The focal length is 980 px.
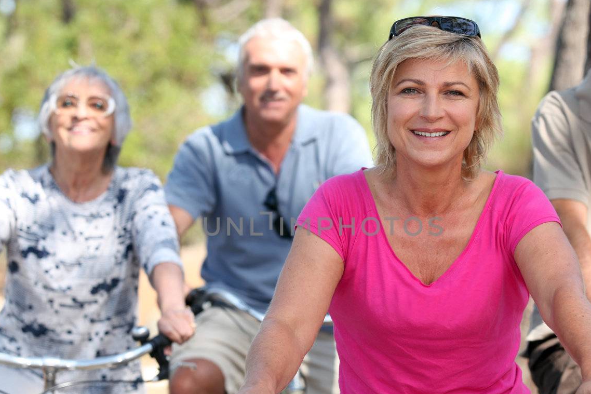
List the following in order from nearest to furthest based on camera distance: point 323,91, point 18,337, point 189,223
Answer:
point 18,337
point 189,223
point 323,91

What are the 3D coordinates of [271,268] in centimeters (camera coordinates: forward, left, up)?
(436, 11, -32)

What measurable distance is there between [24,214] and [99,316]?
49 cm

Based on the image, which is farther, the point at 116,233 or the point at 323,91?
the point at 323,91

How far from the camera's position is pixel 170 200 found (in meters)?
4.45

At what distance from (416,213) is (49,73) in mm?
12311

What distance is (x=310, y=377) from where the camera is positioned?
170 inches

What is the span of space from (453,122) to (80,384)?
1.86 meters

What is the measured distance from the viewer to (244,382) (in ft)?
7.64

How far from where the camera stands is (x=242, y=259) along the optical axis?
4.38 m

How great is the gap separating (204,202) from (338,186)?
71.8 inches

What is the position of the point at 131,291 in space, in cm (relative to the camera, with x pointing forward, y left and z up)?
(389, 65, -38)

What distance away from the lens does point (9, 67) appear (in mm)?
15774

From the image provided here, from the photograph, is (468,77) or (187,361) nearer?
(468,77)

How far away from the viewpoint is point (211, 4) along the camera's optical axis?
58.1 feet

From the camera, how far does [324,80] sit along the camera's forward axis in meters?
19.7

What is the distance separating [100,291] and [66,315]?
6.1 inches

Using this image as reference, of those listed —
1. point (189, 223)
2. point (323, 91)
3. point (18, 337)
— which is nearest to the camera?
point (18, 337)

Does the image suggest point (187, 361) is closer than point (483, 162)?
No

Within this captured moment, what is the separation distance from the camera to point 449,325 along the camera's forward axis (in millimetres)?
2519

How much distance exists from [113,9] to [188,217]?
11.1m

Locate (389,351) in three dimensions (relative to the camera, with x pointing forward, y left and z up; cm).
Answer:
(257, -25, -41)

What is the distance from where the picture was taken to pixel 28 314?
371 cm
